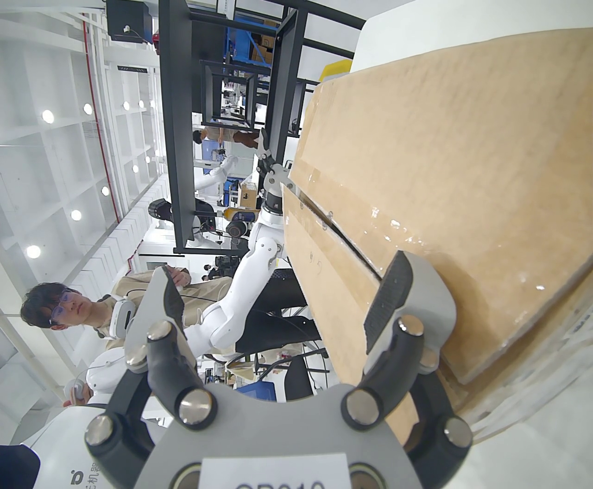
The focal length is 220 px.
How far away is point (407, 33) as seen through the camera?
332mm

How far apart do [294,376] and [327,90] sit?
1.348 metres

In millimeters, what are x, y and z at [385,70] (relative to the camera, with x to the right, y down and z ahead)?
(58, -112, 137)

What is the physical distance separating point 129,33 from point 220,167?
3885 mm

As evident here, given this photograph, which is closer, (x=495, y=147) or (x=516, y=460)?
(x=495, y=147)

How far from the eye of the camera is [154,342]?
7.0 cm

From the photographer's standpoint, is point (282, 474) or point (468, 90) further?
point (468, 90)

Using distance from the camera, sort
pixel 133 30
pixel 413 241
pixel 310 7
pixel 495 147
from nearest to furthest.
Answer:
1. pixel 495 147
2. pixel 413 241
3. pixel 310 7
4. pixel 133 30

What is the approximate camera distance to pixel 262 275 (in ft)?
1.774

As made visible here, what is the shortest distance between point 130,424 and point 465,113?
0.158 m

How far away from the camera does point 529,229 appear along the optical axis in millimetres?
64

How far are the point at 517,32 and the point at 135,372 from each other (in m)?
0.390

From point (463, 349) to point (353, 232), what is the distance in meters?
0.092

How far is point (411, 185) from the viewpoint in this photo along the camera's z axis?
11.0 centimetres

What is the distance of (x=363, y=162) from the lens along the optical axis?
15.1 centimetres

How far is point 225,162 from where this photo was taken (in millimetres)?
1660

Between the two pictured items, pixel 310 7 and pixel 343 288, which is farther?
pixel 310 7

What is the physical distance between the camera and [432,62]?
0.102 meters

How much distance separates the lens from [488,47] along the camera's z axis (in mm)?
77

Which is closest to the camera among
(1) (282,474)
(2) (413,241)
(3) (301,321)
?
(1) (282,474)

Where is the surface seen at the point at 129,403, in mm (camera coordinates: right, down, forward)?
(-50, 47, 63)

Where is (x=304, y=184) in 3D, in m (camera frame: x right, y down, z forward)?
(0.010, -0.067, 0.251)

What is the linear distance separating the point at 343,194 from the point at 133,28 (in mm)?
5229
